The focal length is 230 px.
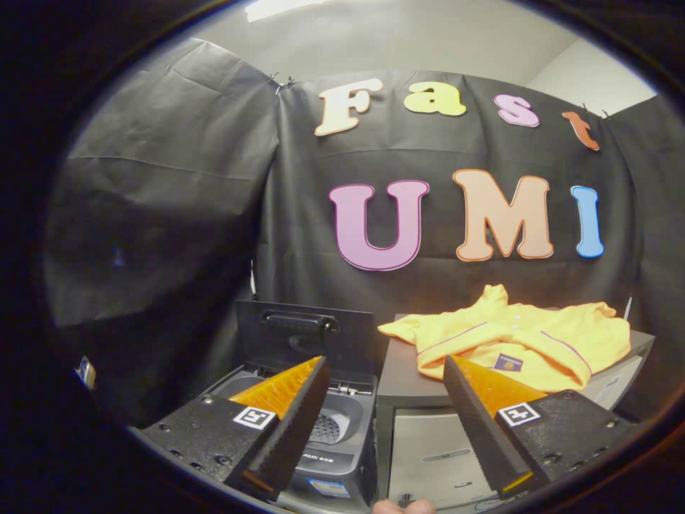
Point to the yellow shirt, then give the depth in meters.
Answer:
(521, 339), 0.170 meters

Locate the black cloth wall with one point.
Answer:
[165,214]

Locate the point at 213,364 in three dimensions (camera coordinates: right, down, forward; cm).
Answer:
(-40.0, 34.2, 54.0)

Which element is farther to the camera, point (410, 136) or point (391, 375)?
point (410, 136)

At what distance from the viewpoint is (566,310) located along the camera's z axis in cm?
20.6

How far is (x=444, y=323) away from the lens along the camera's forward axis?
25.6cm

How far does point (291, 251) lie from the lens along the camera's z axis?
776mm

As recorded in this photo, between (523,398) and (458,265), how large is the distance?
2.019 feet

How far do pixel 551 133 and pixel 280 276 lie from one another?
120.6 centimetres

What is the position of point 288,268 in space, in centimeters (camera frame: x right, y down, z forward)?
(-18.2, 4.0, 77.1)

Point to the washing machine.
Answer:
(336,450)

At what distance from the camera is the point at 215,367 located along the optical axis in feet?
1.775

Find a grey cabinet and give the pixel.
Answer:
[429,442]

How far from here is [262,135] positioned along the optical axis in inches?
26.85

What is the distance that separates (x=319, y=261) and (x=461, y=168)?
1.872 feet

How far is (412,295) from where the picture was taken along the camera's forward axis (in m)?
0.665

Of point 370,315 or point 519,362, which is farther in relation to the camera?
point 370,315

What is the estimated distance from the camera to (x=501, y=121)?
1.859 ft

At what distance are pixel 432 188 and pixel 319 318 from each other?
1.705ft

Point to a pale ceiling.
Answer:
(386,36)

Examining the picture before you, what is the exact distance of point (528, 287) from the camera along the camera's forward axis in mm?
547
